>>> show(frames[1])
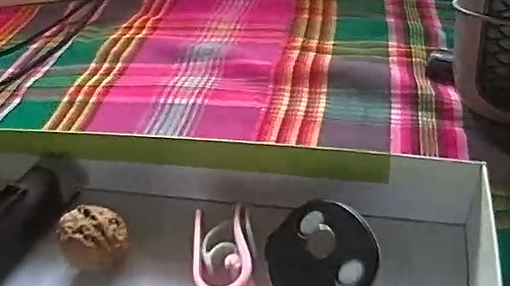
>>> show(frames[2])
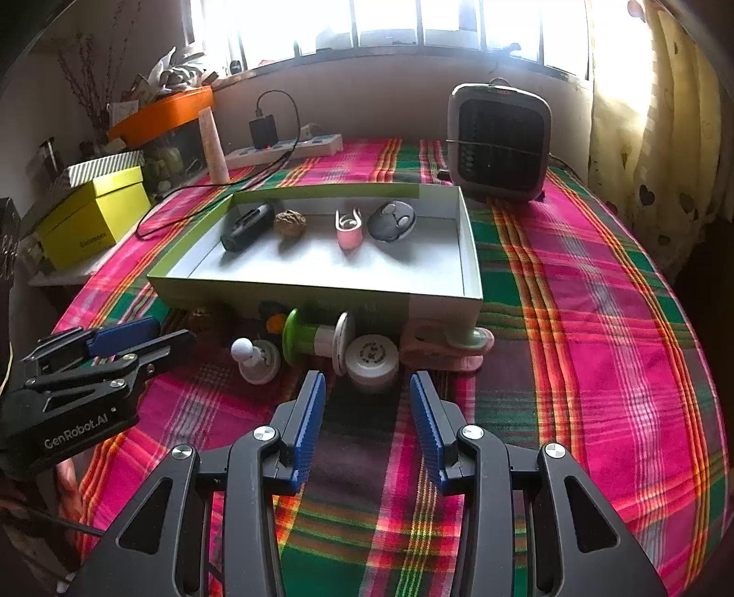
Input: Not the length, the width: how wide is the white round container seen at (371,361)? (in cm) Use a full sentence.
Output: For the white round container seen at (371,361), the width is 2.6 centimetres.
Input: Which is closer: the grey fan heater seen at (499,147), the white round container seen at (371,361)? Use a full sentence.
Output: In the comparison between the grey fan heater seen at (499,147) and the white round container seen at (371,361), the closer to the camera is the white round container.
